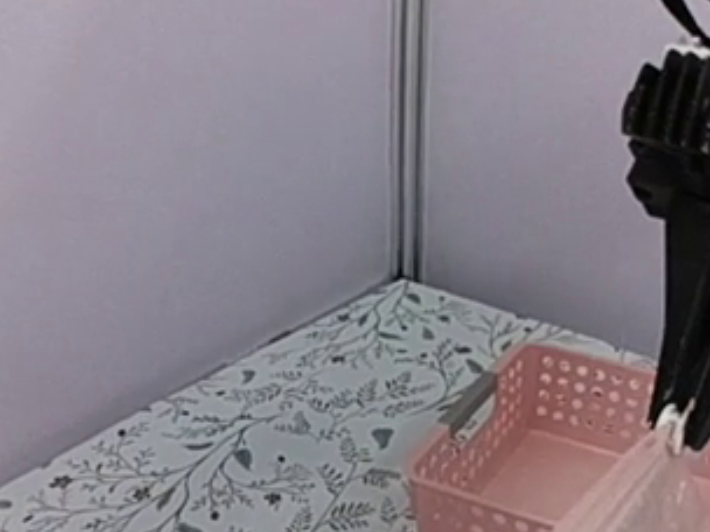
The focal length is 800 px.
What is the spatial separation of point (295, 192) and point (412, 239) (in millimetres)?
216

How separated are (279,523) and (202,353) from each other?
0.868 feet

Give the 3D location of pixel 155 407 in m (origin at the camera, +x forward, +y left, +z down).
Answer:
(0.715, 0.186, 0.127)

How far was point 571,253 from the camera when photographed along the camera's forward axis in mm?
870

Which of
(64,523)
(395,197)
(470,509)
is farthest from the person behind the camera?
(395,197)

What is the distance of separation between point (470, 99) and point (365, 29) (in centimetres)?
14.6

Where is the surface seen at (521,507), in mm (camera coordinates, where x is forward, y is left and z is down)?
(563, -123, 180)

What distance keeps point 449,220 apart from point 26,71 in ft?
1.809

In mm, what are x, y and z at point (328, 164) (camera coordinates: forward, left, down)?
(874, 30, -112)

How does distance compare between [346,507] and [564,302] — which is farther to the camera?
[564,302]

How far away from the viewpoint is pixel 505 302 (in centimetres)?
94.7

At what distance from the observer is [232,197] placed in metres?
0.775

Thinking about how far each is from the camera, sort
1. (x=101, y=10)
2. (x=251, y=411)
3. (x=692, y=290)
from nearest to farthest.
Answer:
1. (x=692, y=290)
2. (x=101, y=10)
3. (x=251, y=411)

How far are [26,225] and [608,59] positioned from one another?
572 mm

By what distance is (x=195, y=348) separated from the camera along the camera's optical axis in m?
0.780

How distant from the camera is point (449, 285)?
0.998 meters

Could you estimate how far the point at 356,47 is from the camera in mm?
864

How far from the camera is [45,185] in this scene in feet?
2.003

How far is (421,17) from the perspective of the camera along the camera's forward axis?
90.3 centimetres

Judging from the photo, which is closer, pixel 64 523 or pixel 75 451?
pixel 64 523

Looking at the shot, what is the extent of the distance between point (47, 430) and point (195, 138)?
0.956 ft

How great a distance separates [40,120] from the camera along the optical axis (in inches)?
23.37

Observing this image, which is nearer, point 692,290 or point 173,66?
point 692,290
